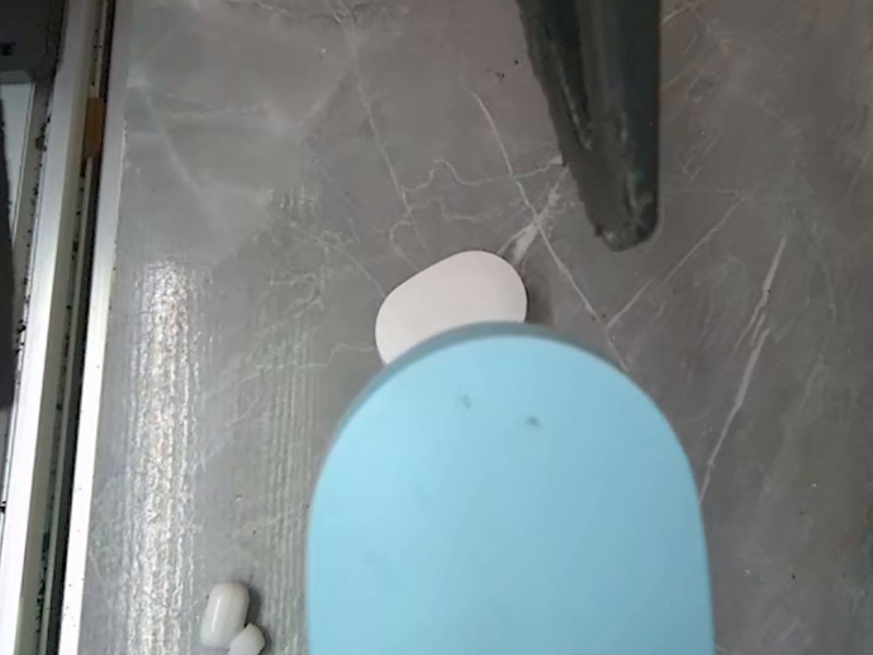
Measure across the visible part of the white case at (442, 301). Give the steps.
Physical size ≈ 5.7 cm
Edge pixels: (375, 322), (521, 278)
Size in the image = √((521 − 375)² + (322 − 278)²) = 152 px
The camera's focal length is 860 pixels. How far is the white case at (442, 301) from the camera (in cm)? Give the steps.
Depth = focal length × physical size / size in the image = 860 × 5.7 / 152 = 32.2 cm
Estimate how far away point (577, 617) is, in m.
0.080
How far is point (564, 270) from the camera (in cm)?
35.3
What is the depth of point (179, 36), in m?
0.384
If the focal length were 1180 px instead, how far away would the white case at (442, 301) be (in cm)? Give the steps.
Depth = focal length × physical size / size in the image = 1180 × 5.7 / 152 = 44.2 cm
